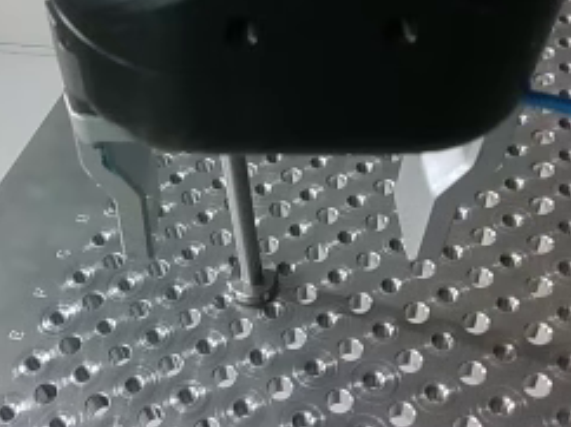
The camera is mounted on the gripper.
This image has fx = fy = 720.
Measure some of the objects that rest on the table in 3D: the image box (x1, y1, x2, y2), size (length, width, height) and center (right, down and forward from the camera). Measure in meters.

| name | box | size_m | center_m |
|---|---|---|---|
| metal rod | [222, 156, 274, 304] | [0.014, 0.008, 0.069] | [-0.014, 0.008, 0.246] |

